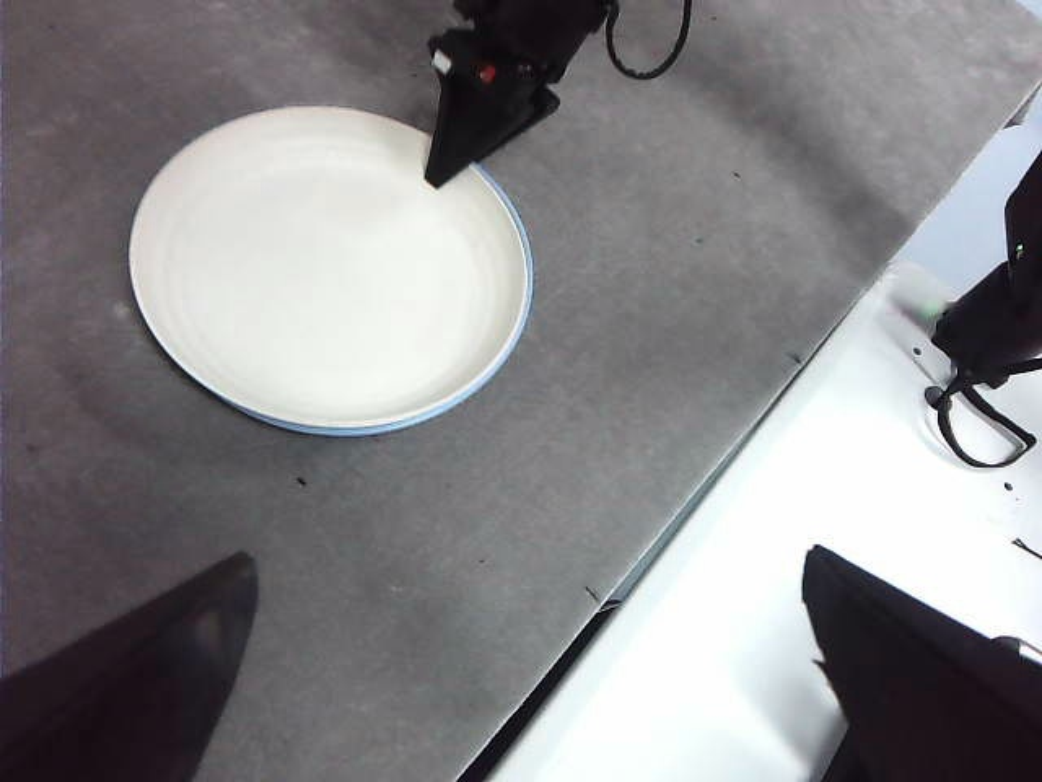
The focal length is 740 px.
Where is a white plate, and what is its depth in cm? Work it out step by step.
Pixel: (342, 297)
Opposite edges: (165, 168), (494, 372)
Size in pixels = √((494 - 165)² + (372 - 168)²) = 387 px
True size ≈ 21.9 cm
Distance = focal length · true size / size in pixels = 740 · 21.9 / 387 = 41.9 cm
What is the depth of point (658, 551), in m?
0.405
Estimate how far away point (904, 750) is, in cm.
9.3
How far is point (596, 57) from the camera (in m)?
0.587
